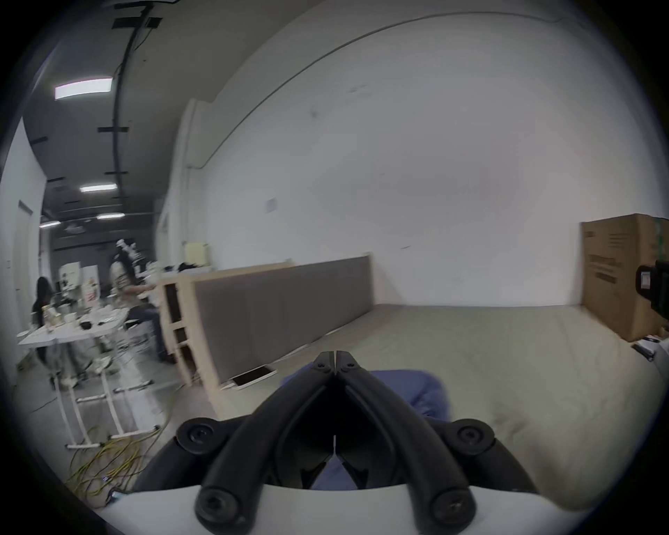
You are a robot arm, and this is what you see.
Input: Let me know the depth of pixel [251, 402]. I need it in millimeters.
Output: 431 millimeters
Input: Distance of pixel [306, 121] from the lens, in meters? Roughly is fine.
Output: 1.65 meters
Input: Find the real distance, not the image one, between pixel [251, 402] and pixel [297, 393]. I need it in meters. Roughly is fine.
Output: 0.53 meters
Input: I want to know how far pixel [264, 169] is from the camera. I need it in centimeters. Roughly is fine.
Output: 209 centimeters
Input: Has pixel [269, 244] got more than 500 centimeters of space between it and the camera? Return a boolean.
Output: False
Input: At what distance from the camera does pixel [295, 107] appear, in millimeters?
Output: 1725 millimeters
